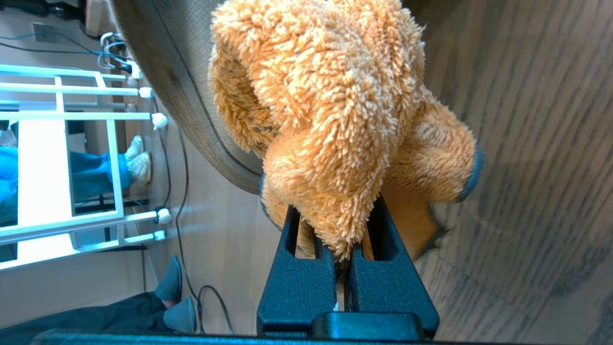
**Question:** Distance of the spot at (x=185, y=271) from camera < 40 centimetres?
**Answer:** Nope

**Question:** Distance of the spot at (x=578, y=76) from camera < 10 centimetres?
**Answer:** Nope

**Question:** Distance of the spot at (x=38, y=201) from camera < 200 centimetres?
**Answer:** Yep

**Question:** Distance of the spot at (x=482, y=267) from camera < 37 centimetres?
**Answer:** Yep

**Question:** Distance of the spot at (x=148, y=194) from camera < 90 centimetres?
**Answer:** Nope

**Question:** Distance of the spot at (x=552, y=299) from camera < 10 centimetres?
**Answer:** Nope

